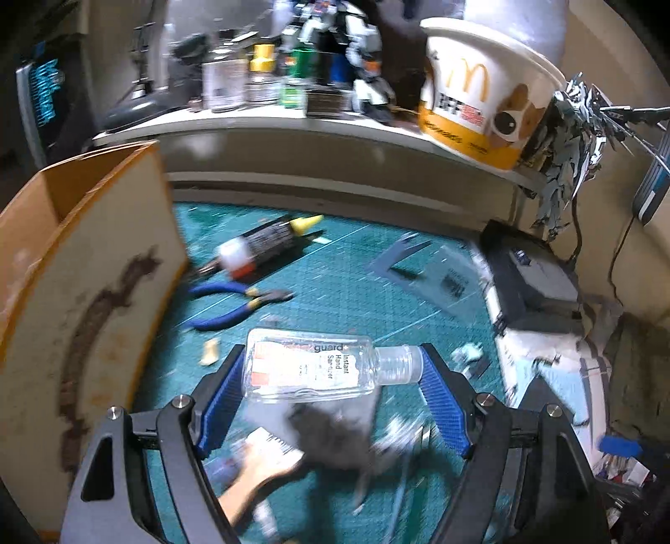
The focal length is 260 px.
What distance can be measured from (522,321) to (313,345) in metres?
0.288

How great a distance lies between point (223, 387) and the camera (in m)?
0.082

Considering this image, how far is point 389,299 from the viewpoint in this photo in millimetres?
284

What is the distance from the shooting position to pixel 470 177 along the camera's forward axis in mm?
356

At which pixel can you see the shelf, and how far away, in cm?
(268, 121), 24.4 cm

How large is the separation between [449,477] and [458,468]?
1.2 centimetres

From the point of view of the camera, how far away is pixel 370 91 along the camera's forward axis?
0.783 feet

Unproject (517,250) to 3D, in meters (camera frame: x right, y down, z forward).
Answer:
(0.264, -0.043, 0.303)

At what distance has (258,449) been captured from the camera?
0.520ft

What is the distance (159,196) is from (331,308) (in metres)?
0.209

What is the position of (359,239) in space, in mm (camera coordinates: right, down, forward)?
(33, -54, 339)

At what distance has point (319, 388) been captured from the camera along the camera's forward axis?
9.8cm

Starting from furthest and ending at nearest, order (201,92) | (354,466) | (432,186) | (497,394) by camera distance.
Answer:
(432,186) → (201,92) → (497,394) → (354,466)

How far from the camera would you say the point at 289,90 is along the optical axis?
0.804 ft

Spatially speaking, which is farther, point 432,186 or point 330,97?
point 432,186

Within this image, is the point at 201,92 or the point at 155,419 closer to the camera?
the point at 155,419

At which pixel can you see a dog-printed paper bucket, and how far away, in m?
[482,101], 0.171 m

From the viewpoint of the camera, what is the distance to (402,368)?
104 mm

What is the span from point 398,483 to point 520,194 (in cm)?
45.3
